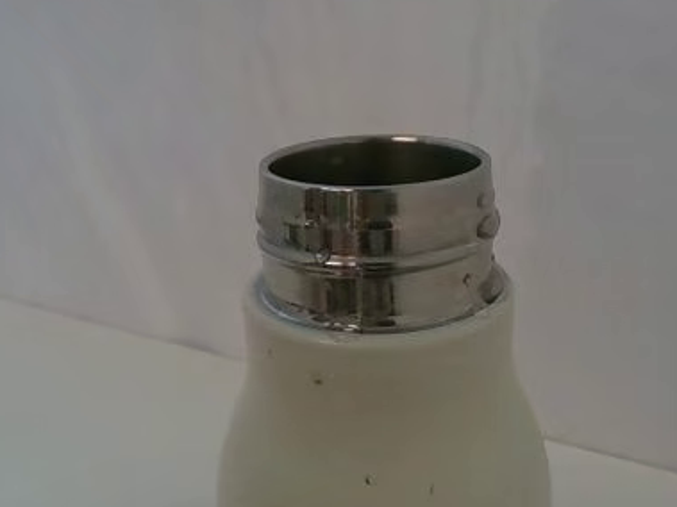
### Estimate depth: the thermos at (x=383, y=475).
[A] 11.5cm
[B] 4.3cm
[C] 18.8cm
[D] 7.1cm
[A] 11.5cm

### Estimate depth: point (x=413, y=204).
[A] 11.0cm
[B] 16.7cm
[A] 11.0cm

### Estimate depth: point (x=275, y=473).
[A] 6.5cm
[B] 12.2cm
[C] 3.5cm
[B] 12.2cm

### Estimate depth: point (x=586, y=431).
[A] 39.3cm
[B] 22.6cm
[A] 39.3cm

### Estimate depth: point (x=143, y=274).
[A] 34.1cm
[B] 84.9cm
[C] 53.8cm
[C] 53.8cm

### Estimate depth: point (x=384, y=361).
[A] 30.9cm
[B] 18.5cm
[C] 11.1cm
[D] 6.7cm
[C] 11.1cm

